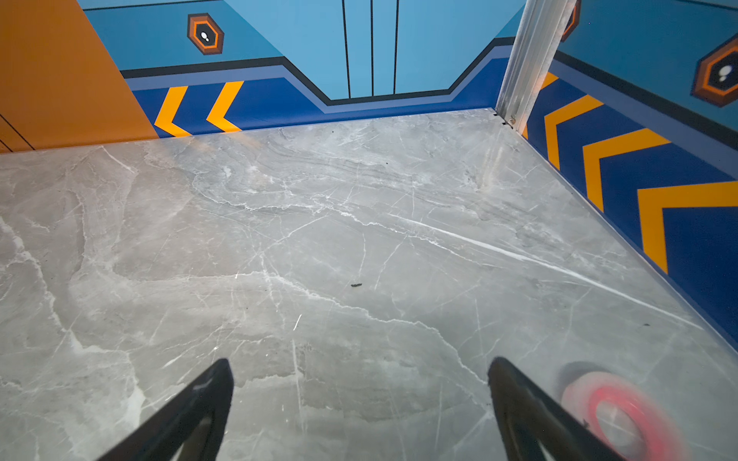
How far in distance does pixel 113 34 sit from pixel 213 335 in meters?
0.412

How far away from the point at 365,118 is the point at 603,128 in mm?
315

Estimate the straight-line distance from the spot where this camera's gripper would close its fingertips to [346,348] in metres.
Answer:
0.086

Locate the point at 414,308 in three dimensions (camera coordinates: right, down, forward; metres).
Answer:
(0.038, 0.056, 0.193)

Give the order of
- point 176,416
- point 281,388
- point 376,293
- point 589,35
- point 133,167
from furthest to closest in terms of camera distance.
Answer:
1. point 133,167
2. point 589,35
3. point 376,293
4. point 281,388
5. point 176,416

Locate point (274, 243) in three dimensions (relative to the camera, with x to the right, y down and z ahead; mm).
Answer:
(-83, 14, 242)

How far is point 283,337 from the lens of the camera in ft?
0.602

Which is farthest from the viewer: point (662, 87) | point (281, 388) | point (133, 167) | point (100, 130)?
point (100, 130)

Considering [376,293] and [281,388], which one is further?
[376,293]

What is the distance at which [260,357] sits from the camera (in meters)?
0.176

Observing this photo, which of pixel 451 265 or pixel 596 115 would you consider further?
pixel 596 115

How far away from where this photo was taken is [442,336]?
0.178 metres

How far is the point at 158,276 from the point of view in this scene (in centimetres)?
22.4

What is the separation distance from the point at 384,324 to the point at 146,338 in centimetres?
17.4

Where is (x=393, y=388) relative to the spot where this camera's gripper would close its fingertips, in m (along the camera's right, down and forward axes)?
(0.018, 0.042, 0.064)

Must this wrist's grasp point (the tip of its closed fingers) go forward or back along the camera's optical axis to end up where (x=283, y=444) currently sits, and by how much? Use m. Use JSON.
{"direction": "forward", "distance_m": 0.049}

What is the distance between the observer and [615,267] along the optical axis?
0.205m

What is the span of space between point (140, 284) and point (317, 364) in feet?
0.565

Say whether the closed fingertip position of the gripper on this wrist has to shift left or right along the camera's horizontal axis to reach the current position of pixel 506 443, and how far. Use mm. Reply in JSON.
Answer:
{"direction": "right", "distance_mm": 47}

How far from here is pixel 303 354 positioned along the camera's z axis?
17.5 cm

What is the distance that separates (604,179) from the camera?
0.986ft

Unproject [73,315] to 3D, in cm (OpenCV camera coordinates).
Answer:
(-22.9, 6.5, 20.4)

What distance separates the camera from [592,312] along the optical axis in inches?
7.19

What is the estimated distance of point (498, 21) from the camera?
366mm

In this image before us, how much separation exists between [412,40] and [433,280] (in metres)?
0.336

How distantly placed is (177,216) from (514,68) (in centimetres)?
49.5

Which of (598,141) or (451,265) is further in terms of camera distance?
(598,141)
